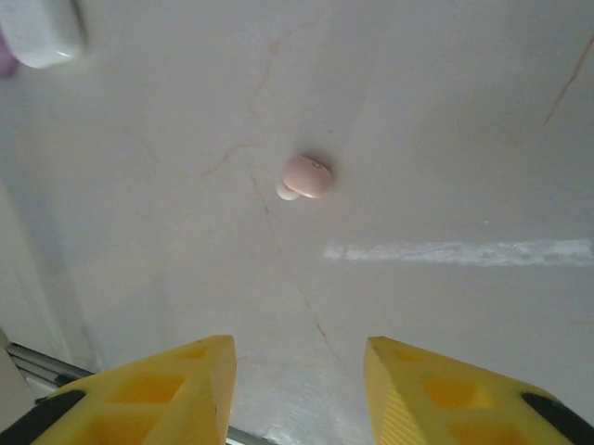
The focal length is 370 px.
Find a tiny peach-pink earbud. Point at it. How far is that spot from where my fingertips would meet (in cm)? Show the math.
Where the fingertips would meet: at (300, 352), depth ≈ 9.4 cm
Tiny peach-pink earbud: at (306, 178), depth ≈ 15.6 cm
Forward = object depth - fingertip depth = 15.6 - 9.4 = 6.2 cm
Right of the fingertips ≈ 0.4 cm
Down from the fingertips ≈ -5.2 cm
Total distance = √(forward² + right² + down²) = √(6.2² + 0.4² + (-5.2)²) = 8.1 cm
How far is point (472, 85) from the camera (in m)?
0.12
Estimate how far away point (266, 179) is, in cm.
18.0
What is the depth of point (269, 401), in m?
0.26
